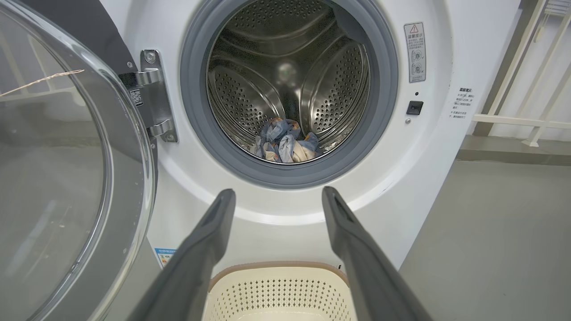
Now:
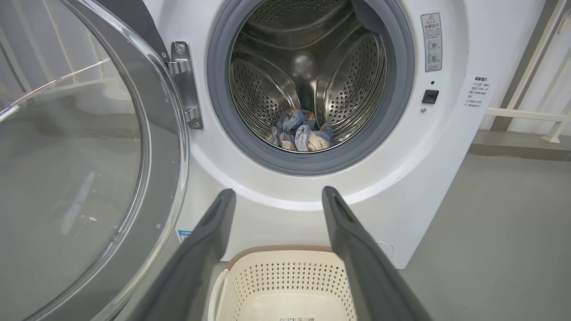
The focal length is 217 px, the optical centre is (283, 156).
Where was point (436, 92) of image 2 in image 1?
[420, 103]
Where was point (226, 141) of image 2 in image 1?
[204, 155]
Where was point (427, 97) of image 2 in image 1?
[411, 108]
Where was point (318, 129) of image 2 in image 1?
[303, 138]
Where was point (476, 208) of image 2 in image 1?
[461, 214]
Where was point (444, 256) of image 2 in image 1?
[432, 264]
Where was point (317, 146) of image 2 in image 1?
[302, 156]
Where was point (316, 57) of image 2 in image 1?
[300, 65]
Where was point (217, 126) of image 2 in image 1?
[194, 138]
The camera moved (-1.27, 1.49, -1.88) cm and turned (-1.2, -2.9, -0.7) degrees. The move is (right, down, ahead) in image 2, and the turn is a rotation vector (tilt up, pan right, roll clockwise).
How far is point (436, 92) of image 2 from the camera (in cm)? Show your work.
In image 1: (420, 103)
Lens distortion: small
With the camera's turn undone = (420, 103) rotated by (1.2, 2.9, 0.7) degrees = (437, 98)
Shift in y = 98 - 92 = 6 px, too small to triangulate
Depth: about 33.1 cm
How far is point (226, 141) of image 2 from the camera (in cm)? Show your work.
In image 1: (204, 155)
Lens distortion: small
With the camera's turn undone = (204, 155) rotated by (1.2, 2.9, 0.7) degrees = (216, 150)
Shift in x = 216 - 226 = -10 px
Pixels from centre = 216 - 283 = -67 px
Depth = (focal length * move right - pixels from centre * move ahead) / shift = (217 * (-1.27) - (-67) * (-1.88)) / (-10) = (-275.59 - 125.96) / (-10) = -401.55 / (-10) = 40.2 cm
